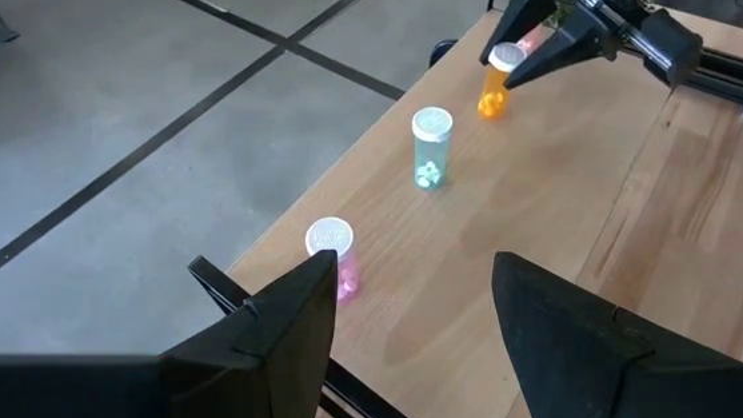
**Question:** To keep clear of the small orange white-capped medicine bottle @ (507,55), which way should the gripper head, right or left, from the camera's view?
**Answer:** left

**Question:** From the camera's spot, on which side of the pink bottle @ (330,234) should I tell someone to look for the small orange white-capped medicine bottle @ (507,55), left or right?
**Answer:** right

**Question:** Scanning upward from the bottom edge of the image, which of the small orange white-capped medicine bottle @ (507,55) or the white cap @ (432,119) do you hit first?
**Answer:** the white cap

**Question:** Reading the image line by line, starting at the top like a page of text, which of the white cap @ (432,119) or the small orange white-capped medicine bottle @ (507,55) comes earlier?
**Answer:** the small orange white-capped medicine bottle

